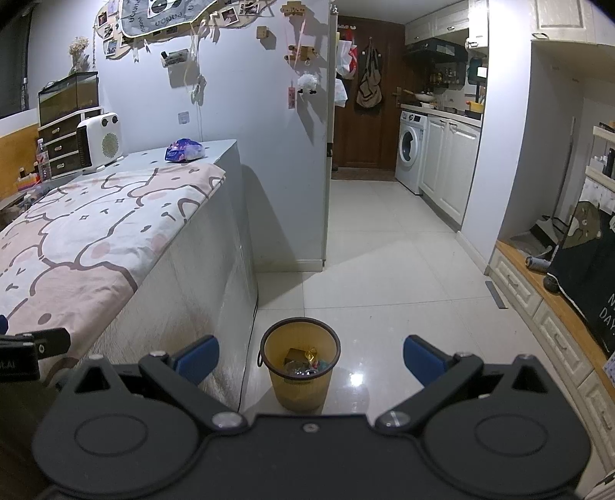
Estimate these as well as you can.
Measure how much further back the washing machine at (412, 144) is relative to the point at (86, 271).
Close to 2.294 meters.
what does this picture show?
A view from a robot's gripper camera of a home interior with a yellowish bin on a shiny tiled floor, a cloth-covered surface on the left and a kitchen area with a washing machine in the back.
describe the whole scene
Dark gripper parts with blue pads fill the bottom of the frame, facing a translucent yellow-brown bin with some trash in it on a glossy pale tile floor. On the left is a big surface with a pink and white patterned cloth, with photos and a banner on the wall behind it, and on the right are white drawers under a wooden top. At the back there's a kitchen area with white cabinets, a front-loading washing machine and a dark brown door with a bag hanging on it.
Of the yellow trash bin at (301, 378) and the point at (446, 490), which sits deeper in the scene?
The yellow trash bin at (301, 378) lies farther out.
At what distance from the camera does the point at (163, 160) appear?
Depth: 0.896 meters.
